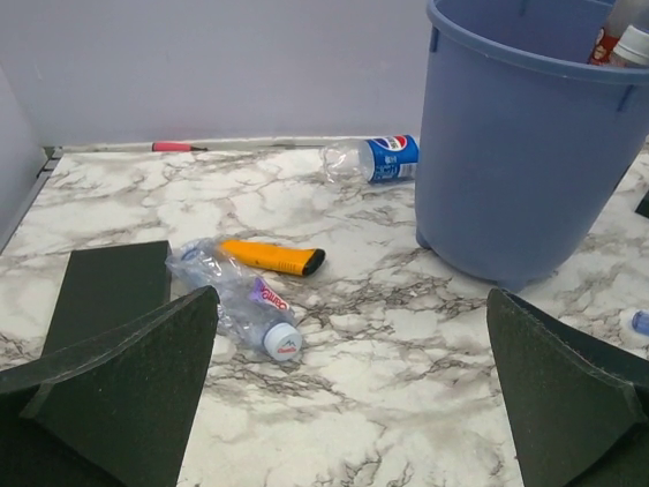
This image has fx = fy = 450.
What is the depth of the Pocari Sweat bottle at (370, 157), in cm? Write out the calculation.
Physical size ≈ 5.9 cm
Edge pixels: (369, 140), (372, 183)
Apparent size = √((372 - 369)² + (183 - 140)²) = 43 px
Distance = focal length × physical size / apparent size = 450 × 5.9 / 43 = 61.7 cm
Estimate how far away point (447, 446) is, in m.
0.390
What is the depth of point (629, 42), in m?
0.350
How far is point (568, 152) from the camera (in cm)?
37.2
